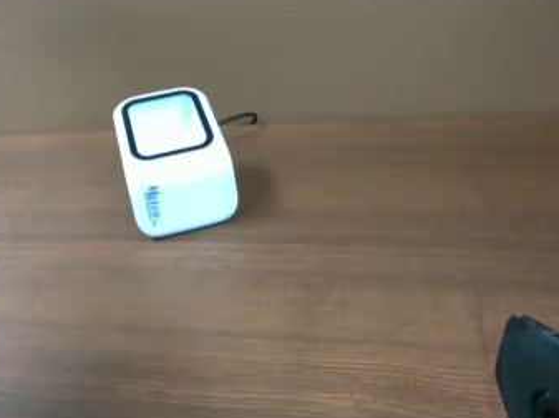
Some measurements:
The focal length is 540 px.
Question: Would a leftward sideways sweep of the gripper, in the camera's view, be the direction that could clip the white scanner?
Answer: Yes

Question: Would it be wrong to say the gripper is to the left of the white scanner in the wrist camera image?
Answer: Yes

